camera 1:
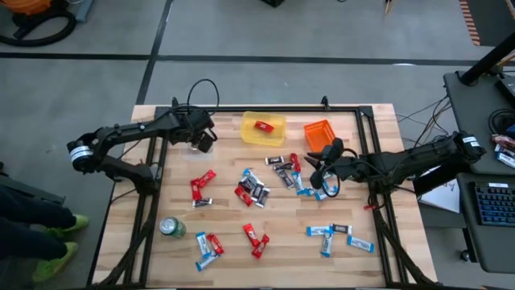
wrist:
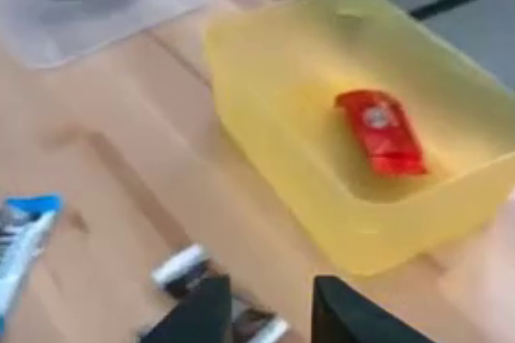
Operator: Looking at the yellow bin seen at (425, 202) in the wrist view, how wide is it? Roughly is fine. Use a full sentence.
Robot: To fit around the yellow bin seen at (425, 202) in the wrist view, the fingers should spread 0.20 meters.
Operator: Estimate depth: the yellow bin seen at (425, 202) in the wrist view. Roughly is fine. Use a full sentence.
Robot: The camera sees the yellow bin seen at (425, 202) in the wrist view at a depth of 0.28 meters.
